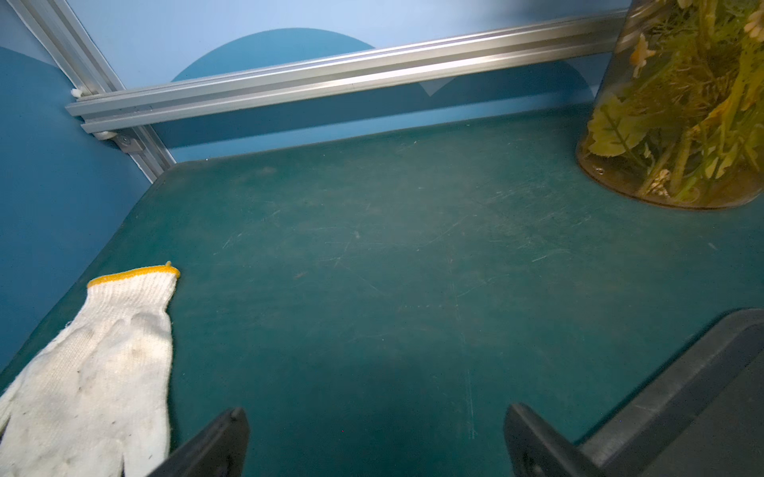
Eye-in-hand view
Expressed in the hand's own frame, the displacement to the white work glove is 7.2 in to the left, 2.5 in down and 1.8 in forward.
